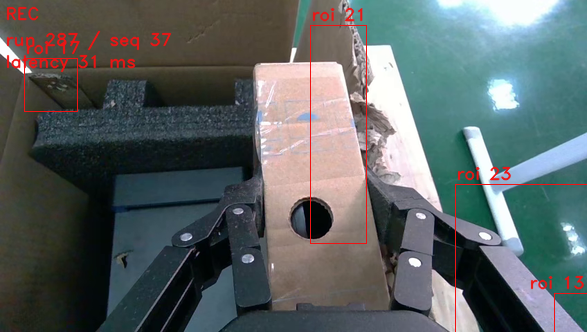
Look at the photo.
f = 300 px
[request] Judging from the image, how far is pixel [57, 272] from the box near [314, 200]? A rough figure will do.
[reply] approximately 0.36 meters
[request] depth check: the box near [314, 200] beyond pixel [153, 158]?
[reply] no
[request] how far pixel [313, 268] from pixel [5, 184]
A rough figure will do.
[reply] approximately 0.32 meters
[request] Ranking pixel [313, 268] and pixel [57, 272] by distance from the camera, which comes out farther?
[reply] pixel [57, 272]
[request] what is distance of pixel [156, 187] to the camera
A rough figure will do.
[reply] approximately 0.38 meters
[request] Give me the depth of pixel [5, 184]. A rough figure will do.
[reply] approximately 0.28 meters
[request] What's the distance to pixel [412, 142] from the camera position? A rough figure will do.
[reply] approximately 1.11 meters
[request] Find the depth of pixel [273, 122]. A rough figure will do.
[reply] approximately 0.15 meters
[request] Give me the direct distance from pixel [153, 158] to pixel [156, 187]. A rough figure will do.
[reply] approximately 0.05 meters
